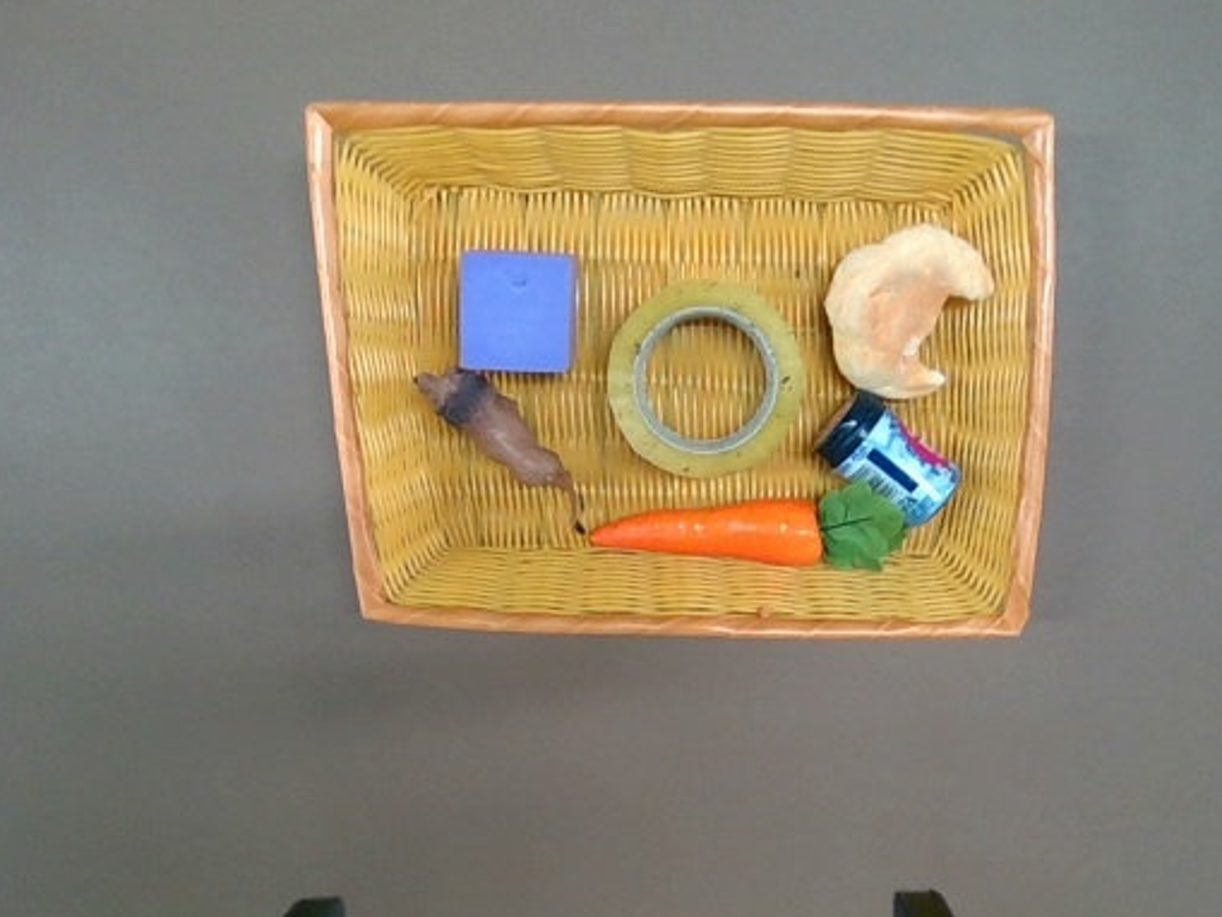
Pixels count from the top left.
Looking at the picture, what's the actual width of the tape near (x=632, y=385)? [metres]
approximately 0.110 metres
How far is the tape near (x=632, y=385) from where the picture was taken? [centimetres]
approximately 52.3 centimetres
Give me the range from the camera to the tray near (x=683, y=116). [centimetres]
approximately 47.8 centimetres
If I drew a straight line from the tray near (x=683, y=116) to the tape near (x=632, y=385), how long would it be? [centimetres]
approximately 14.1 centimetres
